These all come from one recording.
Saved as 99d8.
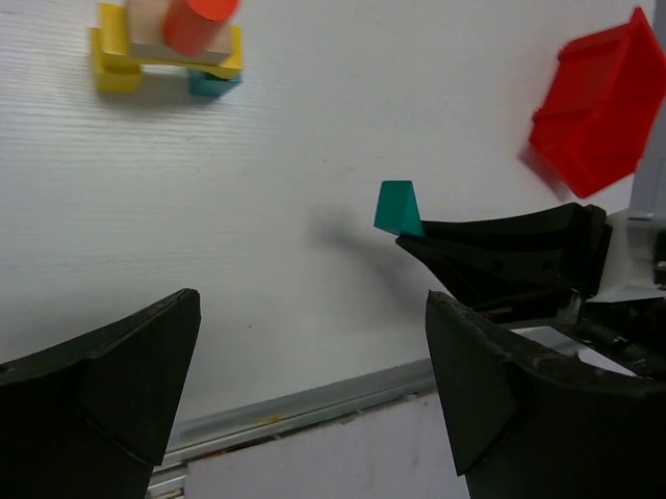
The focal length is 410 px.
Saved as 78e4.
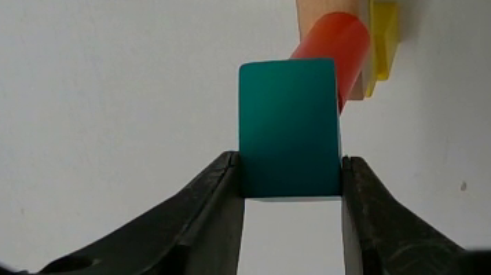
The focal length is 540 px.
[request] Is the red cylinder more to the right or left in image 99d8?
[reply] Left
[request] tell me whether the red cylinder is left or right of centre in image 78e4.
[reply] Right
